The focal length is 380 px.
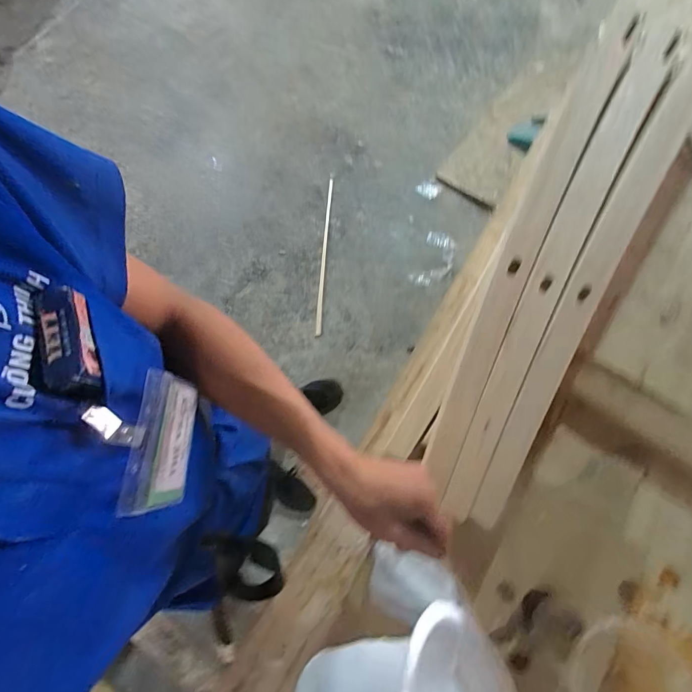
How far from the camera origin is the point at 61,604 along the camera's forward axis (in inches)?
8.91

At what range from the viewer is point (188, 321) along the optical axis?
0.328 meters

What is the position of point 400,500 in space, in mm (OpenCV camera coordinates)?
(45, 129, 331)

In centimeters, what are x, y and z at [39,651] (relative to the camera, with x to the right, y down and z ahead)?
(-17.4, 17.2, 21.6)

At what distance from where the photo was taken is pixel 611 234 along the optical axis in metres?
0.462

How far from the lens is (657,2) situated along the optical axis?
64.9cm

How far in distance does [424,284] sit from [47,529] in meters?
1.341

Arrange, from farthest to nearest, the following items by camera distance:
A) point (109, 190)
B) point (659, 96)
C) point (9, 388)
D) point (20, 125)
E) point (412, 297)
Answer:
point (412, 297) → point (659, 96) → point (109, 190) → point (20, 125) → point (9, 388)

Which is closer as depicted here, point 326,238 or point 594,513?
point 594,513

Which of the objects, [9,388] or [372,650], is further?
[372,650]

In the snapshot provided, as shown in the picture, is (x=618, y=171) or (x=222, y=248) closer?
(x=618, y=171)

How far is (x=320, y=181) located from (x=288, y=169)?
0.184m

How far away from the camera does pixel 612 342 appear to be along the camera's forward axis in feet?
1.761

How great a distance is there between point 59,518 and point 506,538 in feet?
1.477

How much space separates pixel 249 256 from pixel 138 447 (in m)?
1.327

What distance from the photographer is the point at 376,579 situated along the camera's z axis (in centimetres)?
44.6

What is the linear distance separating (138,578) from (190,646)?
1006 millimetres

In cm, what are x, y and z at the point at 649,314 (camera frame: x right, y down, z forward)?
(39.8, -4.4, 51.9)

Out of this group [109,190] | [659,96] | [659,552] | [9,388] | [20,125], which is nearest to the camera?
[9,388]

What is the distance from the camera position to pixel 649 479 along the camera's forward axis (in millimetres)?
472

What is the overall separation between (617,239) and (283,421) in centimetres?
43.8

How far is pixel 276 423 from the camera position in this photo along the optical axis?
34.9 cm

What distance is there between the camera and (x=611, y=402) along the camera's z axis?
48.1cm
